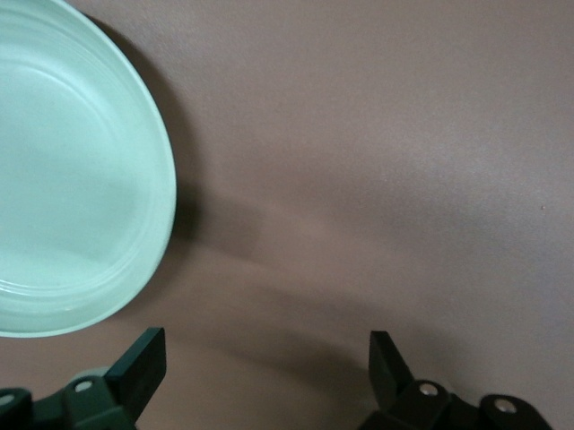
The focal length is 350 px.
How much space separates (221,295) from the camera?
236 millimetres

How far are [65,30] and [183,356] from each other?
0.699 feet

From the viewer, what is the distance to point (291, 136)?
0.21 meters

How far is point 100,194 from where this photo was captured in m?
0.21

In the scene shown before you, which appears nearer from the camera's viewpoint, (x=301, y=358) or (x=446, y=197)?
(x=446, y=197)

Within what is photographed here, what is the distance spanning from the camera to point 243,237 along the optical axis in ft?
0.74

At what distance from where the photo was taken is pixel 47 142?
0.20 m

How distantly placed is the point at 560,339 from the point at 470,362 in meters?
0.07

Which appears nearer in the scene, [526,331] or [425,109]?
[425,109]

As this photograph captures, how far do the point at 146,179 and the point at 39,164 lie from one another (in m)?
0.07

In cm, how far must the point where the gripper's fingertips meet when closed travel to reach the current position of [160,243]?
8.4

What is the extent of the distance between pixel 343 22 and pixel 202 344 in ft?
0.74

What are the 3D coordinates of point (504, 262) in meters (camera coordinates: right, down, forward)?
(0.146, 0.030, 0.235)

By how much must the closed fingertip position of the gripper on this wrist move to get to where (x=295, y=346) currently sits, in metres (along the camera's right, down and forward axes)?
(0.014, 0.029, 0.085)

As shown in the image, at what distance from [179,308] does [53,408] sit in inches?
5.39

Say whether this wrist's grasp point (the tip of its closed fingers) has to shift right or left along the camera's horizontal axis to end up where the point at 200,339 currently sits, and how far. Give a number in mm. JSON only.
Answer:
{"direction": "left", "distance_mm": 53}

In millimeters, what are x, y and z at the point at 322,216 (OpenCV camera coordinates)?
(21, -2, 222)

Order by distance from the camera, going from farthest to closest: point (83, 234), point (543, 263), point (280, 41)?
point (543, 263), point (83, 234), point (280, 41)

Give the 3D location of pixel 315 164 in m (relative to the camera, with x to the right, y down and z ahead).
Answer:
(0.015, -0.033, 0.212)

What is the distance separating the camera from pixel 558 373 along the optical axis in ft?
0.86

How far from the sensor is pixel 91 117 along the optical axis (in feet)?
0.65

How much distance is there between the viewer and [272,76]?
0.20 meters

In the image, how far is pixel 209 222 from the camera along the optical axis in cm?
22.1

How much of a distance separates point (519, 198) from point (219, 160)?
0.19 metres

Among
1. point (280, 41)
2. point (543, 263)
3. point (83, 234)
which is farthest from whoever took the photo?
point (543, 263)

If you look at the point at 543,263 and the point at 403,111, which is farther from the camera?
the point at 543,263

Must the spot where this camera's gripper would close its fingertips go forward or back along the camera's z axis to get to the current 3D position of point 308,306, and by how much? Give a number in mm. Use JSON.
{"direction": "forward", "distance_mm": 76}
